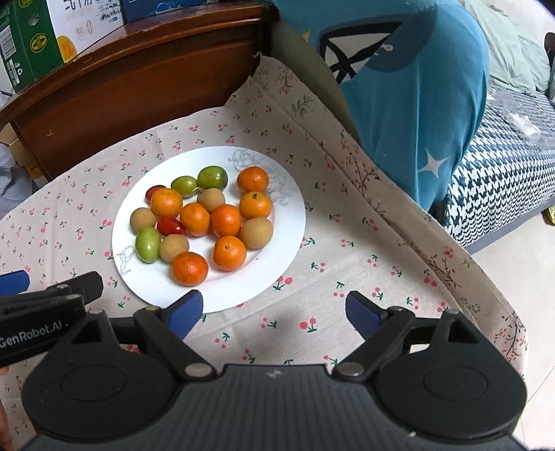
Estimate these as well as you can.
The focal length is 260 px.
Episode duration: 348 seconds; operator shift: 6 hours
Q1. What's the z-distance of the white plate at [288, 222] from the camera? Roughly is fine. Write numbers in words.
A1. Twenty-five centimetres.

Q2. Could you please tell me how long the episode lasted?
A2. 348 seconds

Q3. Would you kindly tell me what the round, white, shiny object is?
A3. It is a plate holding small fruit-like objects.

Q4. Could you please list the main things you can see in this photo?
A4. I can see a plate of small fruit-like objects, a patterned cloth, a dark wooden piece of furniture, a green box, blue fabric with a white star, and a black gripper.

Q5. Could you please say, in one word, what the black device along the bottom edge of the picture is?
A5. Gripper

